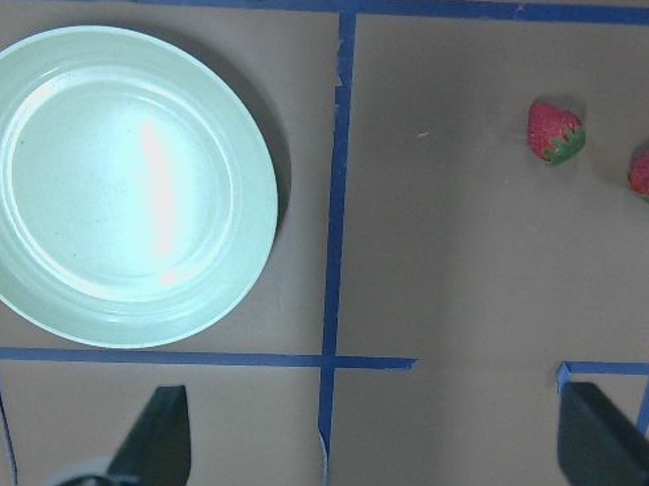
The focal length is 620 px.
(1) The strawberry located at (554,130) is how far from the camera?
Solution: 0.358 metres
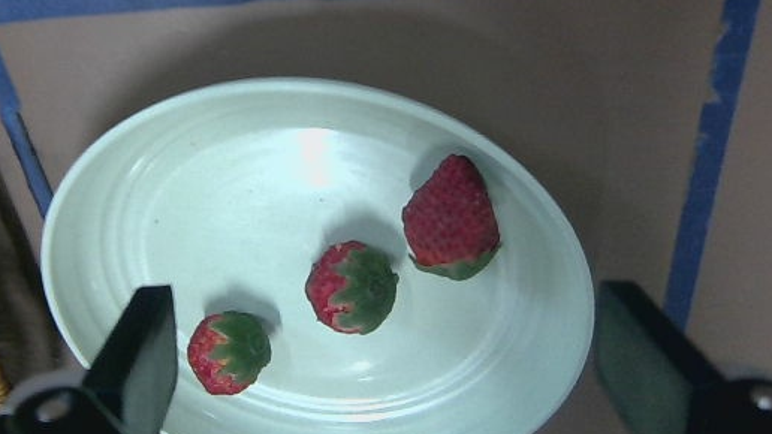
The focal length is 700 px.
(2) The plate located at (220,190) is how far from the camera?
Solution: 0.249 metres
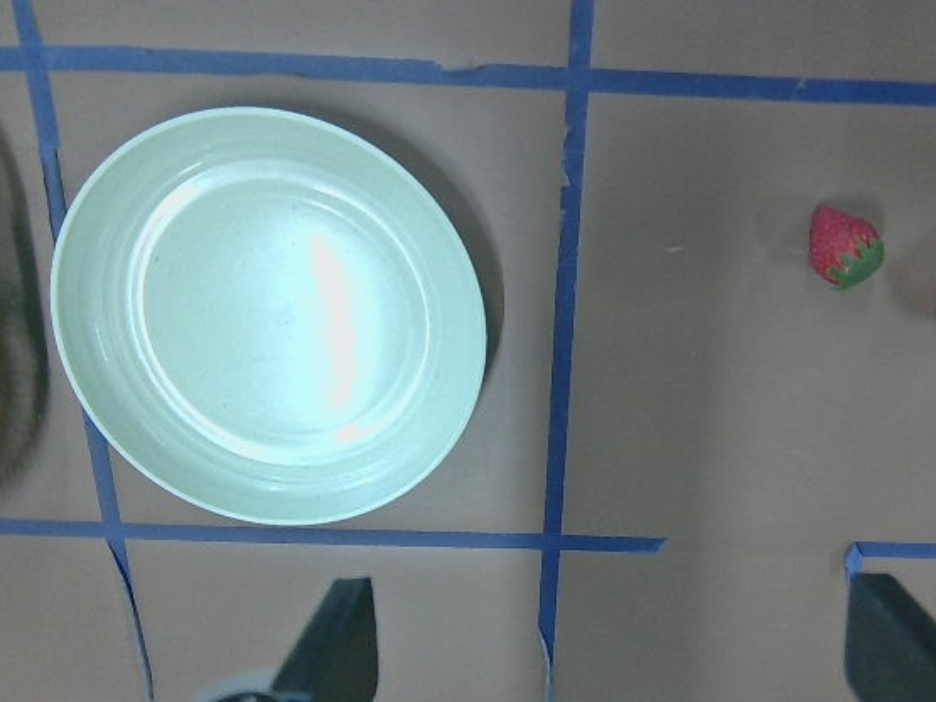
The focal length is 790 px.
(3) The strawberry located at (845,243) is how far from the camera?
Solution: 0.352 metres
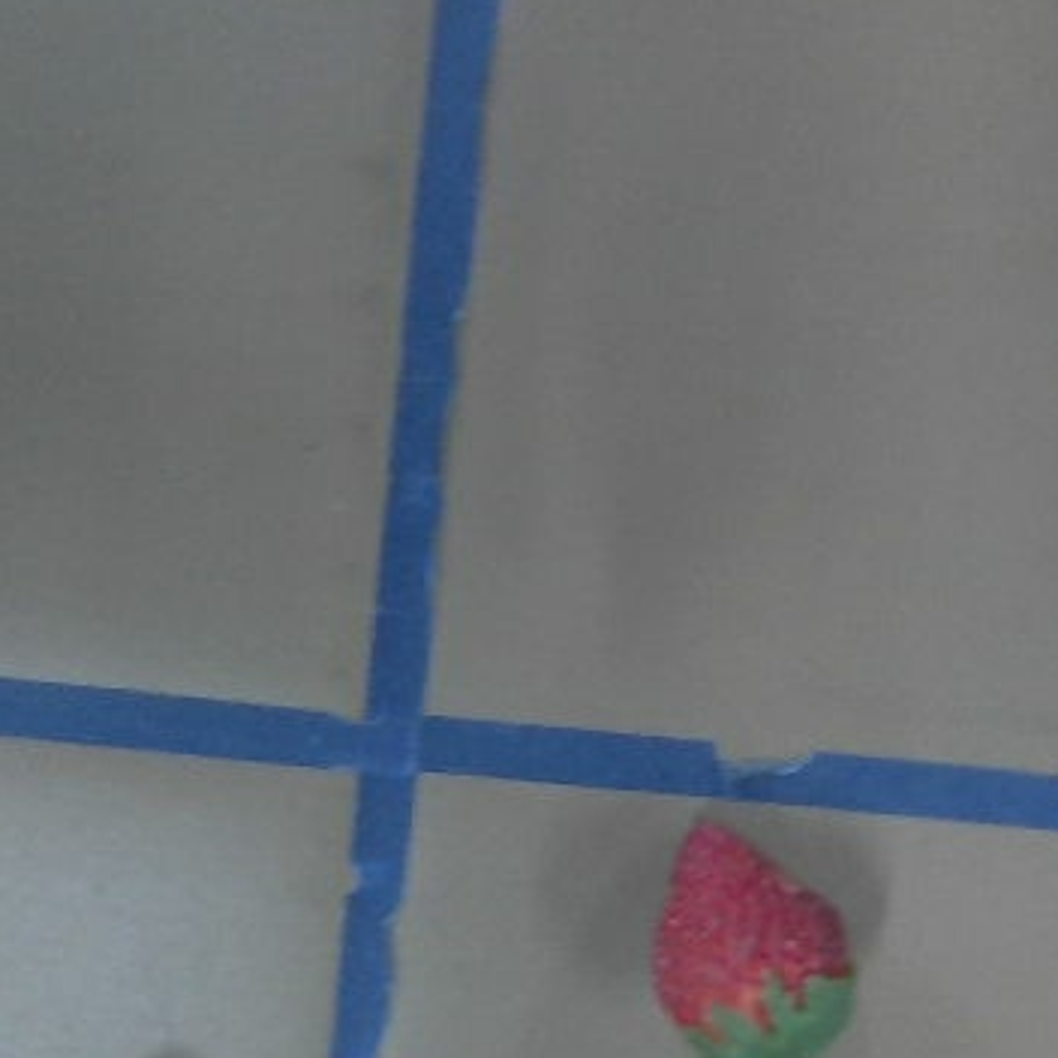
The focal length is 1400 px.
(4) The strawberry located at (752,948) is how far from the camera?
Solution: 0.210 metres
